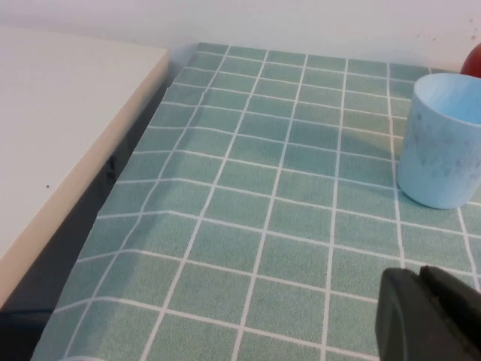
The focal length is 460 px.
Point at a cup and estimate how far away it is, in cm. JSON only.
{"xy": [443, 140], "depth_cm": 33.2}
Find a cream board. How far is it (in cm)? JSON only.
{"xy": [52, 128], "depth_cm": 44.4}
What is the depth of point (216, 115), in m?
0.484
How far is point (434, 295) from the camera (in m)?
0.097
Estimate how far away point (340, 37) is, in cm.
61.2
